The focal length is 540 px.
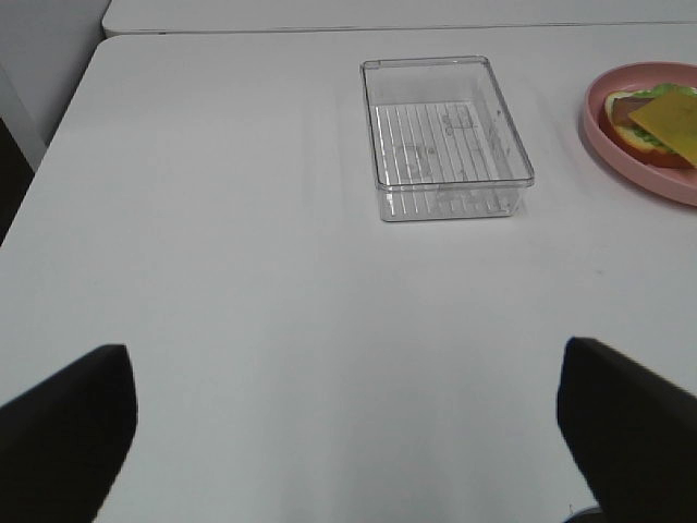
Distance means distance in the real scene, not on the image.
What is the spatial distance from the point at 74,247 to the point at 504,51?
52.8 cm

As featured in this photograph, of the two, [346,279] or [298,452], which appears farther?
[346,279]

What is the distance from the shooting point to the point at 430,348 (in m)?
0.399

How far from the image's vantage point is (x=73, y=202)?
1.629 feet

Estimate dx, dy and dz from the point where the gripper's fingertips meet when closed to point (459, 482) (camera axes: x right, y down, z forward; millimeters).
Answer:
(70, 120, 216)

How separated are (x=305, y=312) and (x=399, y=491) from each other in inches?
5.73

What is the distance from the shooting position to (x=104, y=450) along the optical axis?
106mm

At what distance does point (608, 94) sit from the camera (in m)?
0.583

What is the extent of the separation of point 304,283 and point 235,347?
0.246ft

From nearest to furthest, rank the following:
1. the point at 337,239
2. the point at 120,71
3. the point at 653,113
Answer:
the point at 337,239 → the point at 653,113 → the point at 120,71

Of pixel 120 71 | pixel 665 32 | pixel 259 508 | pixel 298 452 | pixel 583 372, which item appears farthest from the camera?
pixel 665 32

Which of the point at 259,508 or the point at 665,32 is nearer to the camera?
the point at 259,508

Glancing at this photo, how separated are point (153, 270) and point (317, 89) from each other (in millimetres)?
287

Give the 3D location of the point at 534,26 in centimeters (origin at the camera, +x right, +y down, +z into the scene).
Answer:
(24.3, -27.2, 70.0)

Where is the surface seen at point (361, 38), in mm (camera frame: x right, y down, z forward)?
(19, -251, 683)

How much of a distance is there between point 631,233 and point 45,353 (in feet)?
1.586

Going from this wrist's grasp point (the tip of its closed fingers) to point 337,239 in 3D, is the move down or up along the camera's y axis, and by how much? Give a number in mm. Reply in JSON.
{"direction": "up", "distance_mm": 30}

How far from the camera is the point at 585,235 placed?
0.473 metres

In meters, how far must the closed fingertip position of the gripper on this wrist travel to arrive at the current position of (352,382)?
0.269

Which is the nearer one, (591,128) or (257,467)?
(257,467)

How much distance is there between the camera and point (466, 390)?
377 mm

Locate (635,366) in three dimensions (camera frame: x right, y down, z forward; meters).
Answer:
(0.055, 0.025, 0.103)

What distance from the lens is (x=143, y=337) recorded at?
40.4 centimetres

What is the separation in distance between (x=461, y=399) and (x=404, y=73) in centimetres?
34.7

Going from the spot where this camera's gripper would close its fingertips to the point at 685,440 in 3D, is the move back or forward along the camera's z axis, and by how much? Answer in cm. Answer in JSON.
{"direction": "back", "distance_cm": 4.0}

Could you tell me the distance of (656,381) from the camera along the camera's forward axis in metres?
0.097

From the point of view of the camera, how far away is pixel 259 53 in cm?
65.9
